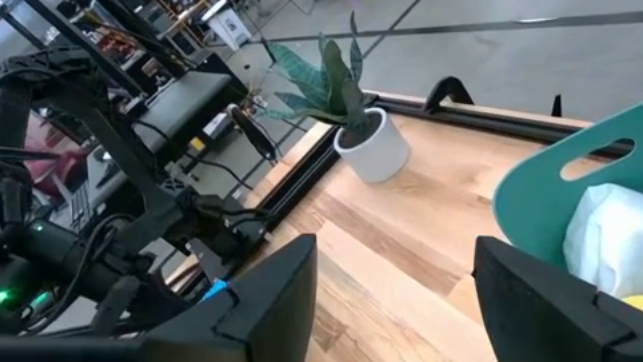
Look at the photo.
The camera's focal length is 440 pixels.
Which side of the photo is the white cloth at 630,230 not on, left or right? Left
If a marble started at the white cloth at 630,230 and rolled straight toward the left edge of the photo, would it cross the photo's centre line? Yes
